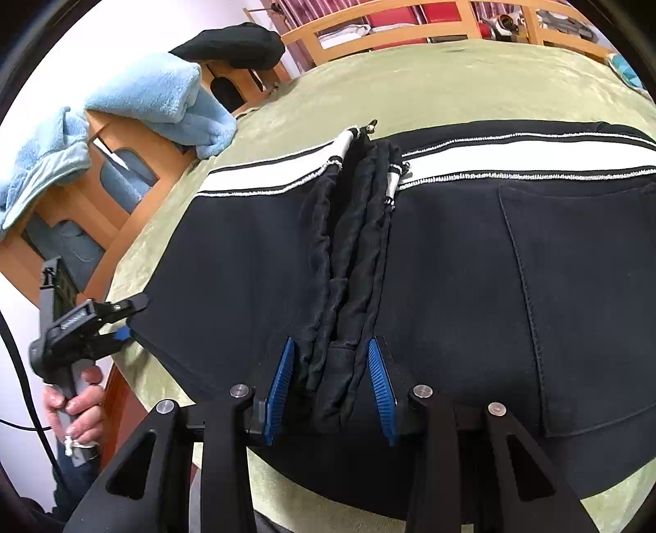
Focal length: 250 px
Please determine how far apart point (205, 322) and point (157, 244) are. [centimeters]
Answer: Approx. 31.4 cm.
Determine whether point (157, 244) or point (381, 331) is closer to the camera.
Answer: Point (381, 331).
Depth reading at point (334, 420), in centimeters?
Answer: Approx. 10.9 cm.
